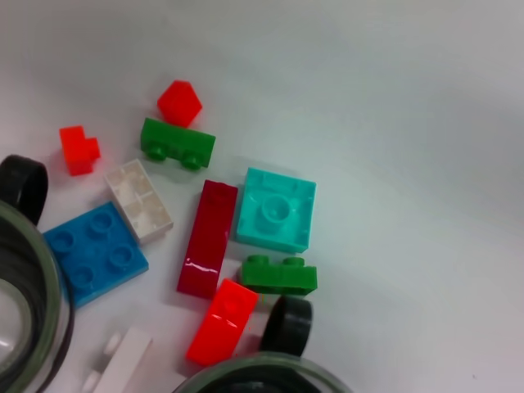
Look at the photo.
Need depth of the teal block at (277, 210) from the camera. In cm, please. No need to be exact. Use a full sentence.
From where the picture was taken, the teal block at (277, 210) is about 22 cm away.
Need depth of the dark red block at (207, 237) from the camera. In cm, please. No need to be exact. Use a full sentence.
From where the picture was taken, the dark red block at (207, 237) is about 21 cm away.
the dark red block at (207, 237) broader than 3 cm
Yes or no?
no
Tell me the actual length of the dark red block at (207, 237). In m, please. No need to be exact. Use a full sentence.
Physically, the dark red block at (207, 237) is about 0.05 m in length.
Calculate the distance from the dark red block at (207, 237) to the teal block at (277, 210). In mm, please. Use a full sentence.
As the crow flies, the dark red block at (207, 237) to the teal block at (277, 210) is 34 mm.
